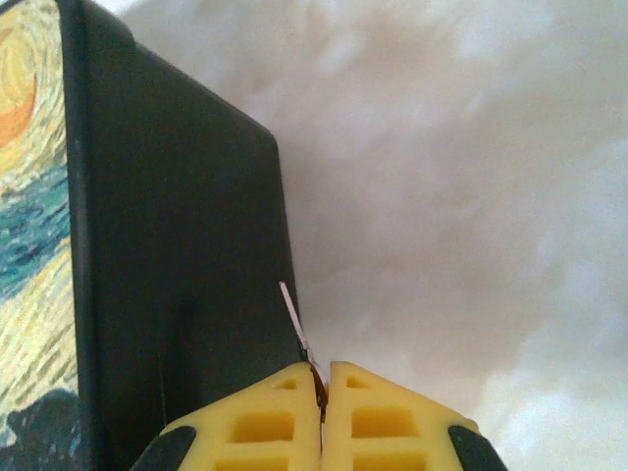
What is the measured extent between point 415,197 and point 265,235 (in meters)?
0.05

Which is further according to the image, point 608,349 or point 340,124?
point 340,124

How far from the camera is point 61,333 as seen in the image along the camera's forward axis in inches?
2.63

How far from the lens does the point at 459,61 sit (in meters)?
0.13

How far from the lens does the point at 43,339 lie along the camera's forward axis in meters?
0.07

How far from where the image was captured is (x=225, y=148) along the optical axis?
0.371 ft

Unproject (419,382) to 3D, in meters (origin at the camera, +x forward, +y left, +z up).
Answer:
(0.125, -0.034, -0.046)

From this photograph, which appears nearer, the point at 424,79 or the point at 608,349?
the point at 608,349

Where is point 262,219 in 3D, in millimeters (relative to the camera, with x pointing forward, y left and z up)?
(127, 17, 7)

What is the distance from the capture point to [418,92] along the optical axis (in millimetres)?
132

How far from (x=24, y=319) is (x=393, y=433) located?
0.07 m

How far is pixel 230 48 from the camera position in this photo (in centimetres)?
16.6

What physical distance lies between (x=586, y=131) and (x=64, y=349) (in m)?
0.14

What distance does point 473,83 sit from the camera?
4.91 inches

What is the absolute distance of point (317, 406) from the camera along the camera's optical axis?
0.07 meters

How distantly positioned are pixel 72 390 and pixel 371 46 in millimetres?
137

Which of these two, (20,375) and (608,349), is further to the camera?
(608,349)
